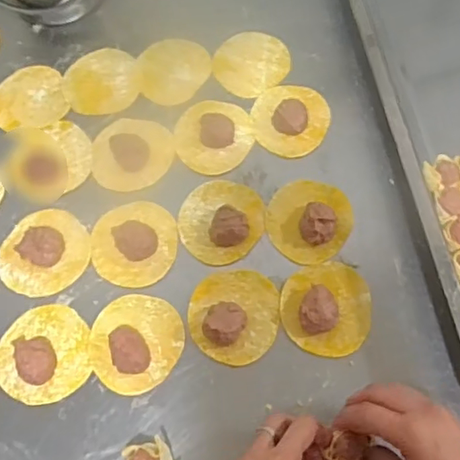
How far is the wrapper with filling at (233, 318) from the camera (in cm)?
47.3
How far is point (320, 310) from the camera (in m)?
0.466
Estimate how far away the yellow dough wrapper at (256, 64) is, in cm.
58.1
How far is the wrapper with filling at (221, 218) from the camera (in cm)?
51.0
